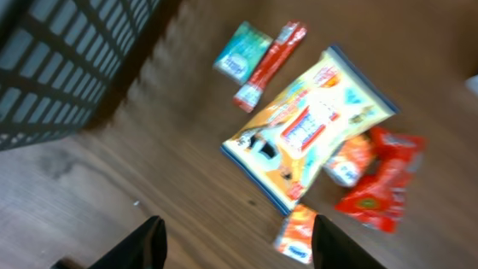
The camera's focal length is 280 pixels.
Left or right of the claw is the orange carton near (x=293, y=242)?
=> right
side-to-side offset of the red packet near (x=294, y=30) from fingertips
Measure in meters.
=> 0.087 m to the right
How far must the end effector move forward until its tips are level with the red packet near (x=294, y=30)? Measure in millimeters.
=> roughly 386 mm
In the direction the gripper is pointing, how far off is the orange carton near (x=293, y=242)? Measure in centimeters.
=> roughly 21.3 cm
